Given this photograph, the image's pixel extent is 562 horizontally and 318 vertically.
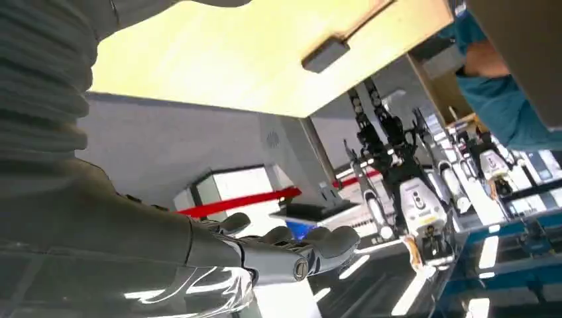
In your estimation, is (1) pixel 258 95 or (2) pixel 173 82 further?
(1) pixel 258 95

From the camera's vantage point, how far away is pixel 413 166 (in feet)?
6.91

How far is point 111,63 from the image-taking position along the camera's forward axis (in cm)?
32.3

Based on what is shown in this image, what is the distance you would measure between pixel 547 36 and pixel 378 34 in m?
0.29

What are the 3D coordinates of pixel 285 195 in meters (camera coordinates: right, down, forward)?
(0.023, 0.190, 1.584)

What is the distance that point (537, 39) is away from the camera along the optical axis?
0.748ft

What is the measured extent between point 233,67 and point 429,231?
204.4 cm

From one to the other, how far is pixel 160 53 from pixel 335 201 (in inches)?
52.51

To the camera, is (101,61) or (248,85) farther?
(248,85)

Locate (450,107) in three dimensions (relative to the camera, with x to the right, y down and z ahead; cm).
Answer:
(146.0, -46.3, 245.5)

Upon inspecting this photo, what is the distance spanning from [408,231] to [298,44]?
197.7 cm

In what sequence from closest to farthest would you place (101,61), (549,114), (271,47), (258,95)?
(549,114), (101,61), (271,47), (258,95)

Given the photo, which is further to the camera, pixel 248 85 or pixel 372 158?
pixel 372 158

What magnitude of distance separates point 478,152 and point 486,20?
3989 mm

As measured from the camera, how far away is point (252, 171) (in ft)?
13.80

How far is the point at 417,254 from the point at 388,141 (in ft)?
2.83

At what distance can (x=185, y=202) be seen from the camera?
3904 mm

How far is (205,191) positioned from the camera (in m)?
3.73

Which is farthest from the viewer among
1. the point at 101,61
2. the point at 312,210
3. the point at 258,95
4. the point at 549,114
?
the point at 312,210

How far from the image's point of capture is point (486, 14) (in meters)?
0.27

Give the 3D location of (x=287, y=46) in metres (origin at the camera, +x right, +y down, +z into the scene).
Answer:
(0.009, -0.169, 0.422)

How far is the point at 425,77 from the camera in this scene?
8.552 ft

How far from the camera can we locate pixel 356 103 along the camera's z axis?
2.39m
